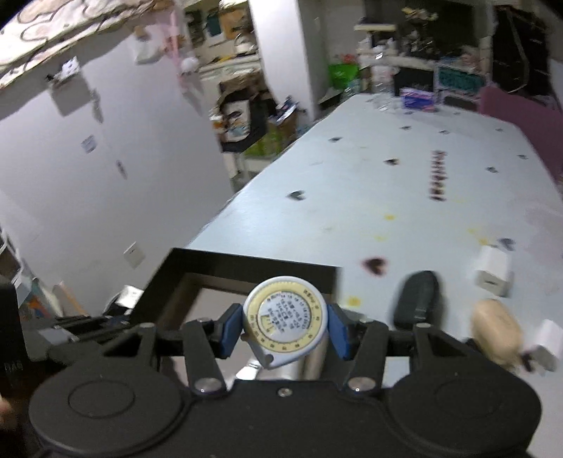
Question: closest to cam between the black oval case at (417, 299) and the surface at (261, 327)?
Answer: The surface at (261, 327)

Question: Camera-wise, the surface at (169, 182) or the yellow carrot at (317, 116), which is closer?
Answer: Not found

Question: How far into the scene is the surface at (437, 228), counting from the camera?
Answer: 0.34 meters

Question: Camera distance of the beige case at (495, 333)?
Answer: 0.18 meters

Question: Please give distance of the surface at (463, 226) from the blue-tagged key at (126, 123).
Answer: Not found

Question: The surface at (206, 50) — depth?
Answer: 2.37 meters

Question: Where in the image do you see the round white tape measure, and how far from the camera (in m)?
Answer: (285, 322), 0.12 meters

